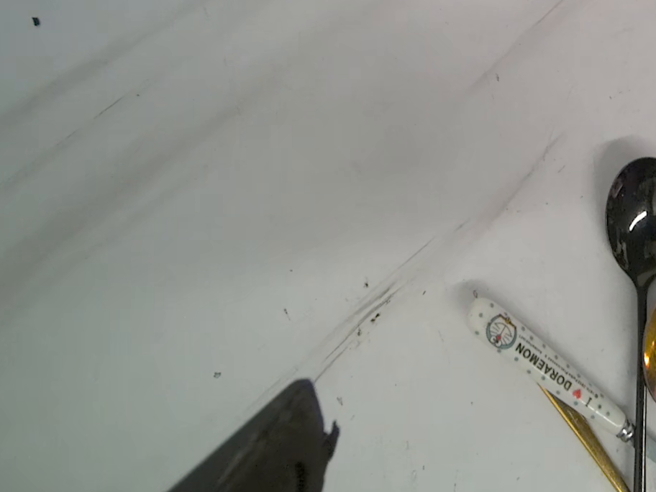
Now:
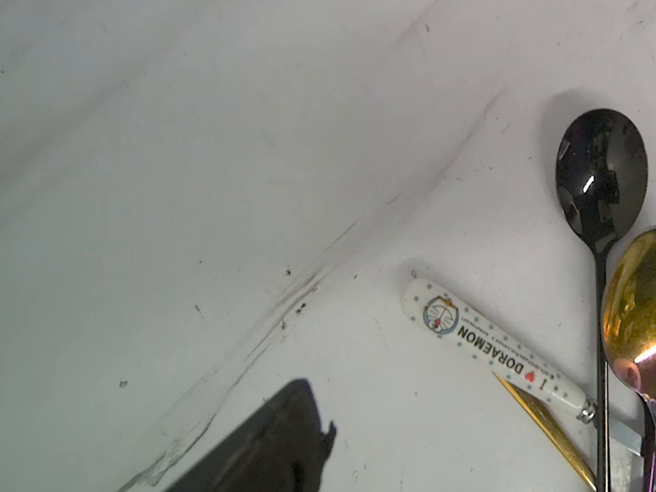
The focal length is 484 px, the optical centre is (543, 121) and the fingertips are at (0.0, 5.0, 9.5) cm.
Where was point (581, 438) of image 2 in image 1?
[618, 456]
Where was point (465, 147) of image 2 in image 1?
[525, 184]
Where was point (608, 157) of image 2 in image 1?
[654, 201]
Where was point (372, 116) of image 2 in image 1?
[446, 151]
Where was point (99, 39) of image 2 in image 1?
[220, 72]
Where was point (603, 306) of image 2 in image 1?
[645, 333]
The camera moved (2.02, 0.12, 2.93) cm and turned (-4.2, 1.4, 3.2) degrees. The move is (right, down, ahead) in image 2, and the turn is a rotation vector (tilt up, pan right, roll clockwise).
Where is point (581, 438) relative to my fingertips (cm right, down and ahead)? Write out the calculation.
In image 1: (618, 456)
Lens distortion: small
With the camera's turn undone = (618, 456) rotated by (4.2, -1.4, -3.2) degrees = (619, 401)
Disparity in x = 619 - 581 = 38 px
Pixels from centre = 619 - 543 = 76 px
Depth = (focal length * move right - pixels from centre * move ahead) / disparity = (484 * 2.02 - 76 * 2.93) / 38 = (977.68 - 222.68) / 38 = 755 / 38 = 19.9 cm
Right of the camera: about 1.5 cm
Down from the camera: about 12.2 cm
Offset = (right, down, depth) - fingertips = (1.5, 12.2, 19.9) - (0.0, 5.0, 9.5) = (1.5, 7.2, 10.4) cm
Is that point where the fingertips would close? no
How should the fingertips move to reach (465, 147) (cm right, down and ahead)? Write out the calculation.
In image 1: (525, 184)
Lens distortion: small
With the camera's turn undone = (525, 184) rotated by (4.2, -1.4, -3.2) degrees = (516, 149)
Disparity in x = 516 - 465 = 51 px
Pixels from centre = 516 - 543 = -27 px
Depth = (focal length * move right - pixels from centre * move ahead) / disparity = (484 * 2.02 - (-27) * 2.93) / 51 = (977.68 - (-79.11)) / 51 = 1056.79 / 51 = 20.7 cm
Right of the camera = (x - centre x) * depth / focal length = (465 - 543) * 20.7 / 484 = -3.3 cm
Down from the camera = (y - centre y) * depth / focal length = (147 - 121) * 20.7 / 484 = 1.1 cm
Offset = (right, down, depth) - fingertips = (-3.3, 1.1, 20.7) - (0.0, 5.0, 9.5) = (-3.3, -3.9, 11.2) cm
Is that point where the fingertips would close? no
